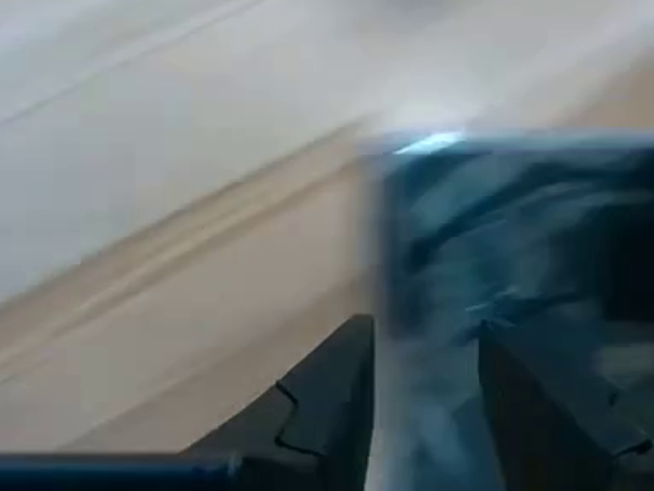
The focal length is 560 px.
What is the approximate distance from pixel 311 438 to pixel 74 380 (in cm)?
7.8

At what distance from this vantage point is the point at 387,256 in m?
0.134

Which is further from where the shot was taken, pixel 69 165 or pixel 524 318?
pixel 524 318

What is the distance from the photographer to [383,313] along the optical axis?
0.442 ft

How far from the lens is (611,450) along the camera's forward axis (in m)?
0.057

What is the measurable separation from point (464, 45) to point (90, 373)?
113mm

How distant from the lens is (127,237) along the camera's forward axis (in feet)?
0.394

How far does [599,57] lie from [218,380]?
0.128 m

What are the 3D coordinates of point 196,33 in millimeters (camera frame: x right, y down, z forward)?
(-27, -44, 118)

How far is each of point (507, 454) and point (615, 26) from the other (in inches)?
4.71

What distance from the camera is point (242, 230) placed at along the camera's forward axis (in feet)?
0.413

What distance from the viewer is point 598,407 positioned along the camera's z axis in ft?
0.219

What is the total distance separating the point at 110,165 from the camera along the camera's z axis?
118 mm

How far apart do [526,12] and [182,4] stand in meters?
0.082

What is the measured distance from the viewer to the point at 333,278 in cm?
13.2

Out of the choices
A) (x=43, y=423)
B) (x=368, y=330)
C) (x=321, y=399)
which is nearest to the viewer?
(x=321, y=399)

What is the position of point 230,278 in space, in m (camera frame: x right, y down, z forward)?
(-0.021, 0.007, 0.127)

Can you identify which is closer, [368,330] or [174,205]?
[368,330]

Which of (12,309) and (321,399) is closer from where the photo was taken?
(321,399)

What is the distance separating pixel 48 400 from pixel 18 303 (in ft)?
0.070

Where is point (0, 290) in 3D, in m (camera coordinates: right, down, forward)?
(-0.063, 0.009, 0.116)

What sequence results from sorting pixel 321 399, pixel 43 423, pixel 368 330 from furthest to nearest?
pixel 43 423
pixel 368 330
pixel 321 399

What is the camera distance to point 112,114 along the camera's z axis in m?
0.117
